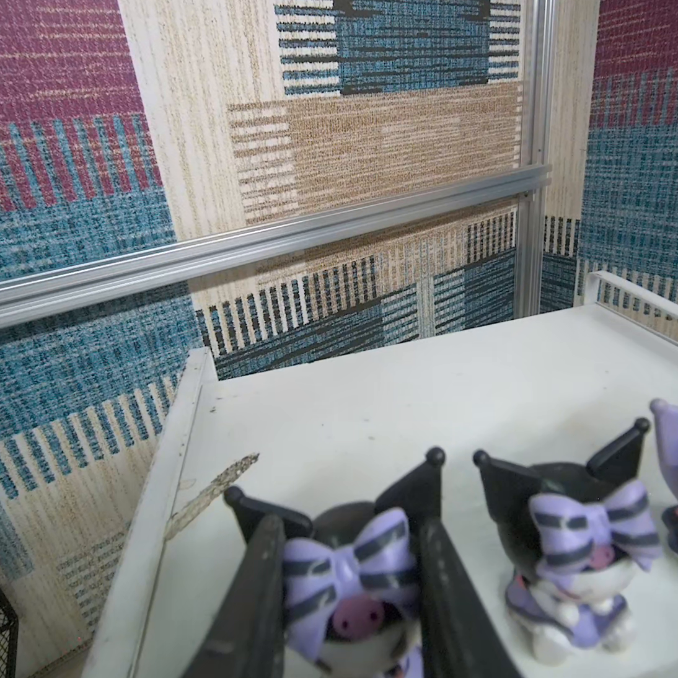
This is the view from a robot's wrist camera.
* **wrist-cam gripper alignment to the small plastic toy at [568, 512]:** right by 1.9 in, up by 0.0 in
* **the small plastic toy at [568, 512] forward offset from the gripper tips along the approach axis:** 0.3 in
